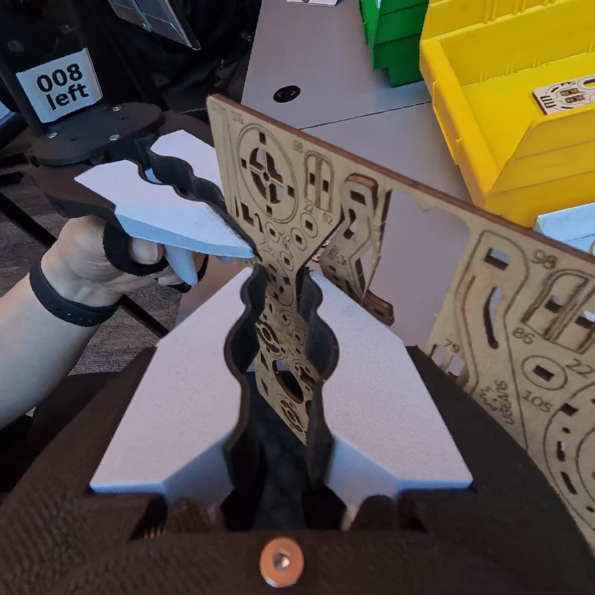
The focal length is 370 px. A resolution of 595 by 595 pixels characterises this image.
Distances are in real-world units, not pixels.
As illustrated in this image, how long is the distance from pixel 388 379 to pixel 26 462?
457 mm

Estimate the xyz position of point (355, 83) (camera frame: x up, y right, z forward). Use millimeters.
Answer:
(251, 68, 442)

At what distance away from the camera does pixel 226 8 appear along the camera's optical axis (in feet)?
2.242

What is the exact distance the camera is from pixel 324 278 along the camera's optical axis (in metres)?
0.123

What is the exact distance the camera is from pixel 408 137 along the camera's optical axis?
0.366m

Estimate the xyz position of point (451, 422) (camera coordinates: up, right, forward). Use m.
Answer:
(-0.025, 0.031, 0.075)

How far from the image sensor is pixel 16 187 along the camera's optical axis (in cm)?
199.5

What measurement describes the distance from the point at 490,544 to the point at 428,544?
1.1 centimetres

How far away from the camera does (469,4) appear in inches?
12.55

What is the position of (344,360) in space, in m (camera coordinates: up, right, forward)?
(-0.015, 0.011, 0.090)

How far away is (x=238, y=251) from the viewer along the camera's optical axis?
0.147m

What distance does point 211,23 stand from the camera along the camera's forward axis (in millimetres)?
688

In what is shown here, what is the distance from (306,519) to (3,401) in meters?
0.272

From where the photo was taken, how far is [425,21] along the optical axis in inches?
13.07

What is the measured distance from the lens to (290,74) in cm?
49.0
